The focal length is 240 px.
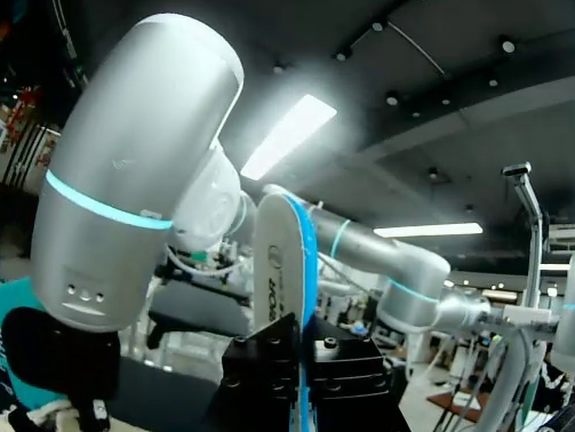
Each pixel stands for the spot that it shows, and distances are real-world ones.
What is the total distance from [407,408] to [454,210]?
306.4 centimetres

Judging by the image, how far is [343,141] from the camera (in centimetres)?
280.7

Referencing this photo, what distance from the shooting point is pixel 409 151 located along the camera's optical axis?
251.3 centimetres

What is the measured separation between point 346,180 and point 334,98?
60.72 inches

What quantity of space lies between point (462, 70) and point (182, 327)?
2718 millimetres

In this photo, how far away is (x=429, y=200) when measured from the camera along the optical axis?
3307 mm

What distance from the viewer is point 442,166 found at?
250.1 cm

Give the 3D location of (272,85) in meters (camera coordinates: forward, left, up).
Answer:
(2.261, 0.170, 1.368)

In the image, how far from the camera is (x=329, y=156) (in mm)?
3176

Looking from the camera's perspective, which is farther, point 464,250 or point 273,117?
point 464,250

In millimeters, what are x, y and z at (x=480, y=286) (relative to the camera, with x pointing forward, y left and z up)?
(4107, -4467, -1569)

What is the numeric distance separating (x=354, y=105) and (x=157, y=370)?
8.424ft

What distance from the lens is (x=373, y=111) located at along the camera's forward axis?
2215mm

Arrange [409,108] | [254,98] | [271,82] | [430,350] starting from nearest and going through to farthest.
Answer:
[409,108] → [271,82] → [254,98] → [430,350]

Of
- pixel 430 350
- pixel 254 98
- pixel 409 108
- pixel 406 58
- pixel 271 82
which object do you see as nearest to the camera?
pixel 406 58

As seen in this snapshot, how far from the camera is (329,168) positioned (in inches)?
131.19

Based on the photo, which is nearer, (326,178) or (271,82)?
(271,82)

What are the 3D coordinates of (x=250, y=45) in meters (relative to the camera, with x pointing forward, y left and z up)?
(1.810, 0.359, 1.582)

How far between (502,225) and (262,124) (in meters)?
4.400

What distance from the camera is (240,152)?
3712 millimetres

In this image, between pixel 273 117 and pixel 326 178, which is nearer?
pixel 273 117

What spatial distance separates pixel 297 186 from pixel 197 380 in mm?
3791

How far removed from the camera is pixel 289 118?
1.960m
